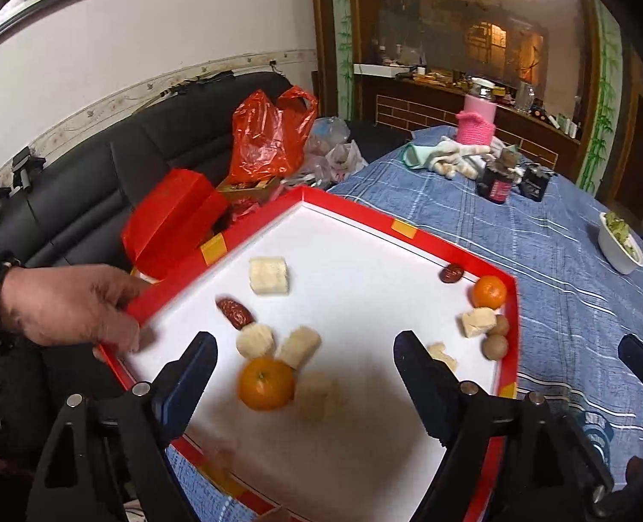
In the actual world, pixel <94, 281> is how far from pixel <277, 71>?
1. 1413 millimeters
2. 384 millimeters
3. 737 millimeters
1.
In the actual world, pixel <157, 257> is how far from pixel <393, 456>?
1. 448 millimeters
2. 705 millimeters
2.
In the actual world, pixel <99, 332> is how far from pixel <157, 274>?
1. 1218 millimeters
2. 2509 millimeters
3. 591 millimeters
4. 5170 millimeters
3.
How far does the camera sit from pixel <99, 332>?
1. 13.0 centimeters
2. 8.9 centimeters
1.
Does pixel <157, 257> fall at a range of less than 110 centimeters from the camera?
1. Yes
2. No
1.
